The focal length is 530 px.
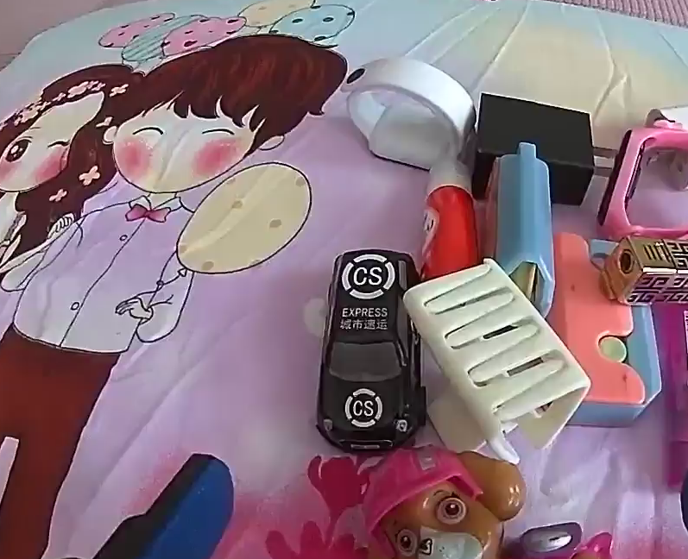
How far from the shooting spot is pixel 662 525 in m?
0.129

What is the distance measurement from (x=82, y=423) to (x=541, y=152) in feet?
0.697

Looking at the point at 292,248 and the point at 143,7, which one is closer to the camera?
the point at 292,248

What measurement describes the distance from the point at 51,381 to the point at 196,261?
0.083 metres

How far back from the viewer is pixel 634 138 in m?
0.189

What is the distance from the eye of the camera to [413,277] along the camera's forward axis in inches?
7.10

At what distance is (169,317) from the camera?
0.209 meters

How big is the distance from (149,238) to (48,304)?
5.9cm

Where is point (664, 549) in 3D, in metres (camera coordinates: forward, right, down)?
(0.124, 0.094, 0.083)

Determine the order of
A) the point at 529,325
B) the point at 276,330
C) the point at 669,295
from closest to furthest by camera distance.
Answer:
the point at 529,325
the point at 669,295
the point at 276,330

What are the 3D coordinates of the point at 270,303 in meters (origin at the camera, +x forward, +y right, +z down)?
(0.206, -0.029, 0.009)

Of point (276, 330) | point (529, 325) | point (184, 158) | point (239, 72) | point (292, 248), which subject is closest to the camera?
point (529, 325)

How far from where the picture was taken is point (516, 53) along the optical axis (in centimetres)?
28.7

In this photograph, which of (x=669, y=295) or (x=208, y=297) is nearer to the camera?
(x=669, y=295)

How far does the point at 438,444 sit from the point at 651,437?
72 millimetres

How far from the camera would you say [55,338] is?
8.36 inches

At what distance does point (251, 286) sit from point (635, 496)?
0.529 feet

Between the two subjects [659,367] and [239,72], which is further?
[239,72]

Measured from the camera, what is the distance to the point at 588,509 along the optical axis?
139 millimetres

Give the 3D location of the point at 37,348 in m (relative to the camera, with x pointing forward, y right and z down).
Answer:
(0.211, -0.141, 0.028)

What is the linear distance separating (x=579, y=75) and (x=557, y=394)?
22.6 centimetres

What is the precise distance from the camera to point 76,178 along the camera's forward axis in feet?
0.913

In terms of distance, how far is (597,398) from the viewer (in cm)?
14.4
